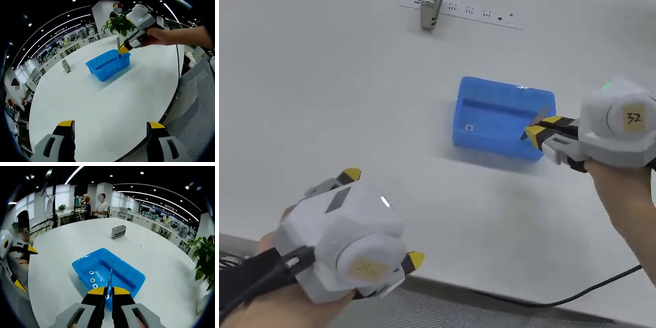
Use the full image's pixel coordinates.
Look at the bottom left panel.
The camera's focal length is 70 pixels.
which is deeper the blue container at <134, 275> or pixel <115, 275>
Pixel <115, 275>
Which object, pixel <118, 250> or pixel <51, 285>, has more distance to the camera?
Pixel <118, 250>
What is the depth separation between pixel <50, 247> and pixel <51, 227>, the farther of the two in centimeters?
About 125.7 cm
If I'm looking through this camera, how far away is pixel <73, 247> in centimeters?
About 31.8 cm
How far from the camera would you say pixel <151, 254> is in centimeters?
About 35.1 cm
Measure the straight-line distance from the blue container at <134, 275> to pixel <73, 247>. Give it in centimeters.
About 29.2 cm
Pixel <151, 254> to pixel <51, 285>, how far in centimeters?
About 47.8 cm
